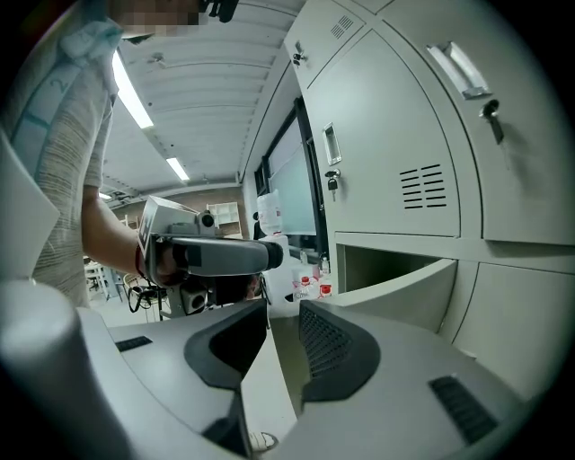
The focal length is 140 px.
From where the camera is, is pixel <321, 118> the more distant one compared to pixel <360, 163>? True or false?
true
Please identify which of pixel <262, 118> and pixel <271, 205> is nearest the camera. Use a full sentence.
Between pixel <262, 118> and pixel <271, 205>, the one more in the foreground is pixel <271, 205>.
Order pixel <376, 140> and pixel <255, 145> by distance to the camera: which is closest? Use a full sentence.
Of pixel <376, 140> and pixel <255, 145>, the one in front from the camera's view is pixel <376, 140>.
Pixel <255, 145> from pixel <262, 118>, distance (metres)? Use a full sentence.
The estimated distance from pixel <262, 118> to pixel <255, 145> is 0.8 meters.
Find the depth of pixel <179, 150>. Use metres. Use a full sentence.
Measured from the camera, pixel <179, 150> is 2.2 meters away.
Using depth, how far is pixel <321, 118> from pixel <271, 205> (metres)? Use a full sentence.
The distance of pixel <321, 118> from pixel <271, 205> is about 1.3 meters.
